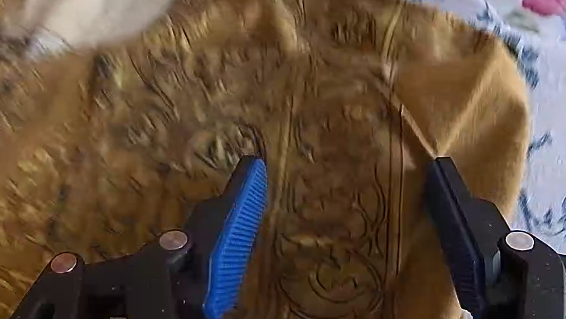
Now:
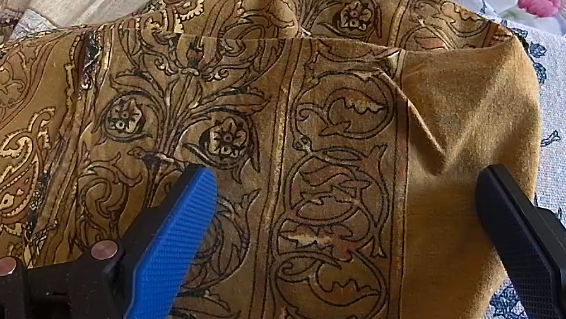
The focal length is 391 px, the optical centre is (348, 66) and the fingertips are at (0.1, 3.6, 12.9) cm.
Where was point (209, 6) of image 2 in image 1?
[214, 22]
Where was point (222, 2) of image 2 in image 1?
[226, 18]
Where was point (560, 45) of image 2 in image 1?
[552, 49]
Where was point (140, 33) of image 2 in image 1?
[149, 50]
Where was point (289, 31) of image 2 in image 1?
[289, 44]
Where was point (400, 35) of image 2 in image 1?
[393, 46]
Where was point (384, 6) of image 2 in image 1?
[378, 18]
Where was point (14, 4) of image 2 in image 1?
[28, 23]
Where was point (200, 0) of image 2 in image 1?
[205, 17]
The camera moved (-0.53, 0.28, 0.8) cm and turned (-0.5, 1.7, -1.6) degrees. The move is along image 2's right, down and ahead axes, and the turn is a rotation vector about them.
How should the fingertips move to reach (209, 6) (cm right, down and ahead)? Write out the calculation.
Same point in image 1: (214, 22)
Lens distortion: small
Without the rotation = (214, 22) rotated by (0.5, -1.7, 1.6) degrees = (202, 14)
Disparity in y = 14 - 6 = 8 px, too small to triangulate
Depth ≈ 15.2 cm
Right of the camera ≈ -5.7 cm
Down from the camera ≈ -2.5 cm
Offset = (right, down, depth) - fingertips = (-5.7, -2.5, 15.2) - (0.1, 3.6, 12.9) = (-5.8, -6.1, 2.3) cm
Between the fingers? no
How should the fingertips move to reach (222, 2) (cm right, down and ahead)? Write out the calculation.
Same point in image 1: (226, 18)
Lens distortion: small
Without the rotation = (226, 18) rotated by (0.5, -1.7, 1.6) degrees = (214, 10)
Disparity in x = 214 - 222 = -8 px, too small to triangulate
Depth ≈ 15.2 cm
Right of the camera ≈ -5.1 cm
Down from the camera ≈ -2.6 cm
Offset = (right, down, depth) - fingertips = (-5.1, -2.6, 15.2) - (0.1, 3.6, 12.9) = (-5.2, -6.2, 2.3) cm
Between the fingers? no
